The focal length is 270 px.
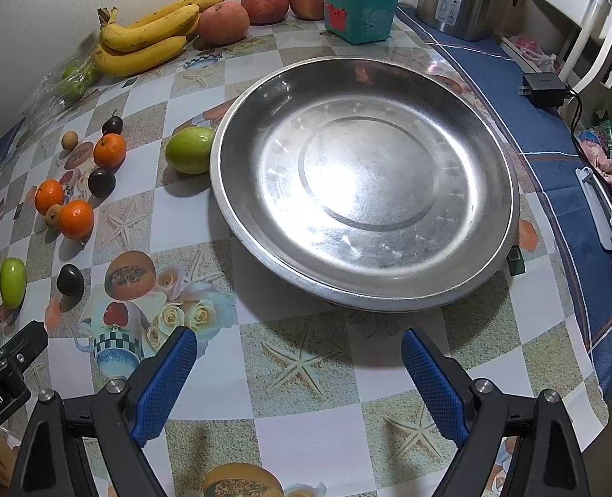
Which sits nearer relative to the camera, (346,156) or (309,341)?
(309,341)

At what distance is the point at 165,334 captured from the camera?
0.542 ft

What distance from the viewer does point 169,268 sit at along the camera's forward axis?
182mm

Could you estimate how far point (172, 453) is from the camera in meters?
0.131

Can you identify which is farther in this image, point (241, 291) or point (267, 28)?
point (267, 28)

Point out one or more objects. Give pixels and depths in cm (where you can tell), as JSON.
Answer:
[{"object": "steel plate", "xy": [495, 233], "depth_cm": 16.6}, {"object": "teal box", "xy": [361, 10]}]

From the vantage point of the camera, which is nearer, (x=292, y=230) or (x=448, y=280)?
(x=448, y=280)

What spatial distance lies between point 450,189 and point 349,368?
15.9 centimetres

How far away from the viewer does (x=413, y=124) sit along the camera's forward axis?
0.735 ft

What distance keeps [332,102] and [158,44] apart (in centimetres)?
27.6

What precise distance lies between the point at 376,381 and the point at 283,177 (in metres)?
0.159

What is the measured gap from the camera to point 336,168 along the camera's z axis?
0.207m

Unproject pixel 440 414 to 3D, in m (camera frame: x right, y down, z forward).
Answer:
(0.044, 0.054, 0.069)

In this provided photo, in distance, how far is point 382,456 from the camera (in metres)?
0.131

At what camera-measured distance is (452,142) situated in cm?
21.4

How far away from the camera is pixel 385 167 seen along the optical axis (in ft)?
0.680

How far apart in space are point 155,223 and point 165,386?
0.157 m

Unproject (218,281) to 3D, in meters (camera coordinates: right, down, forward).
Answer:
(-0.059, 0.022, 0.178)
